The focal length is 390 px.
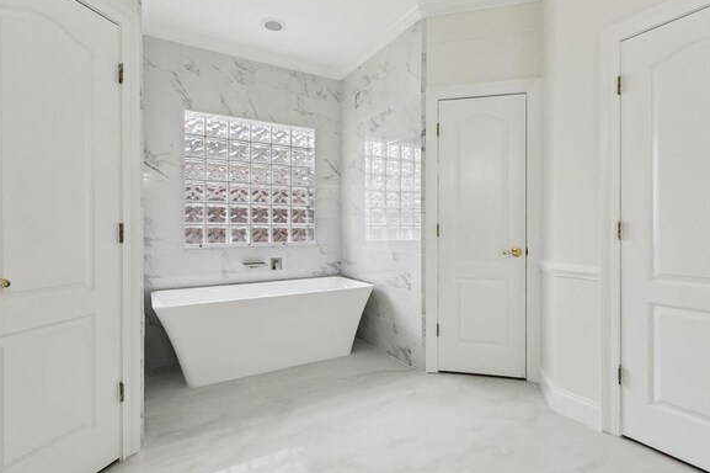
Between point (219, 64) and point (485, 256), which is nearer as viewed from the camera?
point (485, 256)

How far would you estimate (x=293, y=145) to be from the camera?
398cm

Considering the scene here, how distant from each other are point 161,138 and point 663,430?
3.89m

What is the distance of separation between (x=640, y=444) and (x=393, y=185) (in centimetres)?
239

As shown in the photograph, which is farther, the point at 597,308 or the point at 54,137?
the point at 597,308

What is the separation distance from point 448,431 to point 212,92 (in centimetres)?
329

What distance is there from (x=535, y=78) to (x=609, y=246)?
132 centimetres

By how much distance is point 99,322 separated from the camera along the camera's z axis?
1.78 meters

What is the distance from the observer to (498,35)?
2.76 m

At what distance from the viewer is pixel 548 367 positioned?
2.50m

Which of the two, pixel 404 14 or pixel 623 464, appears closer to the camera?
pixel 623 464

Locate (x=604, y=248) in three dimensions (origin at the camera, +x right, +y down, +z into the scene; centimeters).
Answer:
(135, 6, 206)

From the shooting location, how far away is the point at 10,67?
1.46 metres

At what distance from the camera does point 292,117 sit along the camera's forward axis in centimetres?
393

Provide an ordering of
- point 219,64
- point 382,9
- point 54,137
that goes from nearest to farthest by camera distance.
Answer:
1. point 54,137
2. point 382,9
3. point 219,64

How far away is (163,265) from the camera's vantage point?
132 inches

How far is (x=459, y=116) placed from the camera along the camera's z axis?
2859 millimetres

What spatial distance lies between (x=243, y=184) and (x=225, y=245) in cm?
60

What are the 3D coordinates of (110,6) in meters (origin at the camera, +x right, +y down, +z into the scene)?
(-1.11, -1.04, 1.81)

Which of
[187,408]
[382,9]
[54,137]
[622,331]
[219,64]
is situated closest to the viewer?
[54,137]

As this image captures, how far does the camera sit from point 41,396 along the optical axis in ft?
5.14

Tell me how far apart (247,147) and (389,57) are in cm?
154

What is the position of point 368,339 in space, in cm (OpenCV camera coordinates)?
(13, 99, 377)
